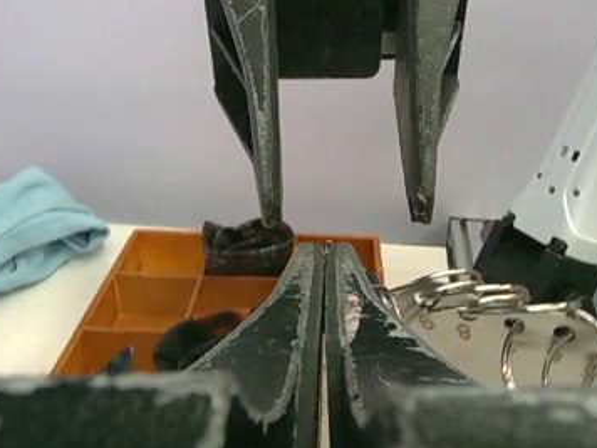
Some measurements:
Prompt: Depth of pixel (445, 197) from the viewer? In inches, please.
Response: 32.3

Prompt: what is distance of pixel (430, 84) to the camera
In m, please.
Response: 0.176

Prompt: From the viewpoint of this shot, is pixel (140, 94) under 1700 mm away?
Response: Yes

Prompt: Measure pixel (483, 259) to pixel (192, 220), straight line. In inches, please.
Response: 18.9

